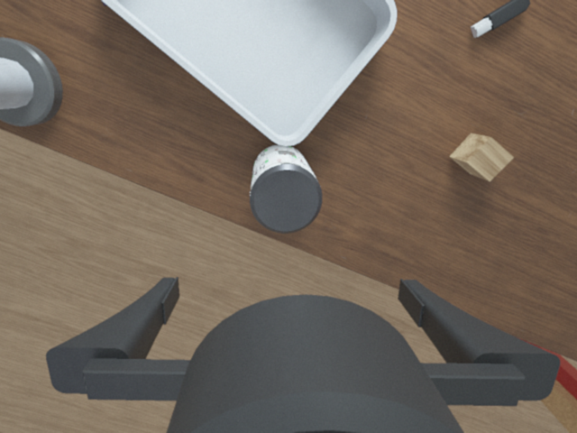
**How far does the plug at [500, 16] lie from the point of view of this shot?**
Along the camera's viewing axis, the plug at [500, 16] is 35.6 centimetres out.

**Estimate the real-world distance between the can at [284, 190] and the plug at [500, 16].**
The real-world distance between the can at [284, 190] and the plug at [500, 16] is approximately 29.3 centimetres.

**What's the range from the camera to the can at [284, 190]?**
The range from the camera to the can at [284, 190] is 29.1 centimetres.

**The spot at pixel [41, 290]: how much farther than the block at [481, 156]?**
Subtracting the depth of the block at [481, 156] from that of the spot at pixel [41, 290] gives 108.5 centimetres.

